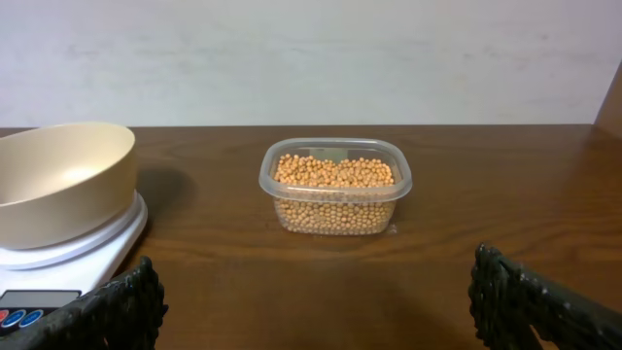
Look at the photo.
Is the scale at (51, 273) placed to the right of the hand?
Nope.
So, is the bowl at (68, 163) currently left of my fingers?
Yep.
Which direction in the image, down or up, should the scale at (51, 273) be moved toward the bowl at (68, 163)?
Up.
